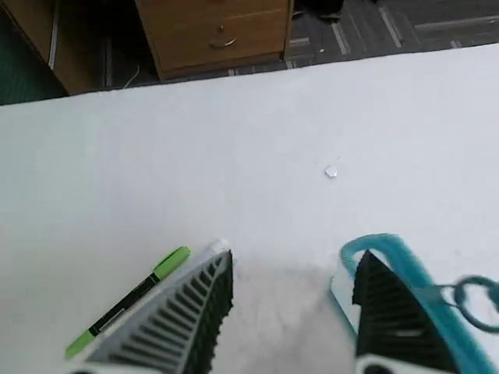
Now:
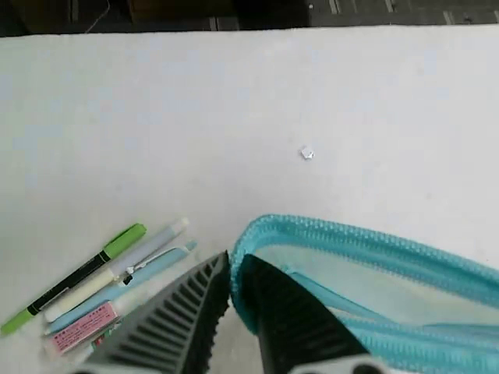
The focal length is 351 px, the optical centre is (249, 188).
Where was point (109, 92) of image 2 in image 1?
[150, 136]
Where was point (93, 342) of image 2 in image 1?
hidden
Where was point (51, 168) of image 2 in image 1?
[104, 205]
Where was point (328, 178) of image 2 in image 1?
[353, 192]
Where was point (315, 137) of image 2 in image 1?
[336, 157]
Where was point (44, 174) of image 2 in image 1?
[98, 211]
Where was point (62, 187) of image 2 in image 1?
[114, 220]
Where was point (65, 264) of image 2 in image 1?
[120, 288]
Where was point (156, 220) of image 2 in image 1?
[198, 243]
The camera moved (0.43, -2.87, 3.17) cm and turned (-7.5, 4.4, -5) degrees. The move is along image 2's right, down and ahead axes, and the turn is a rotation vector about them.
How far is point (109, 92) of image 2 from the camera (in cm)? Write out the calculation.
Same point in image 1: (150, 136)
Lens distortion: small
Corrected for the turn = (150, 136) rotated by (7.5, -4.4, 5) degrees = (124, 76)
Disparity in y = 76 − 92 = -16 px
Pixels from centre = 76 − 188 = -112 px
Depth = (focal length × move down − pixels from centre × move ahead) ÷ disparity = (351 × (-2.87) − (-112) × 3.17) ÷ (-16) = (-1007.37 − (-355.04)) ÷ (-16) = -652.33 ÷ (-16) = 40.8 cm
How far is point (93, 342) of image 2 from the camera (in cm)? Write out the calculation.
Same point in image 1: hidden, so can't triangulate
Depth ≈ 30.7 cm
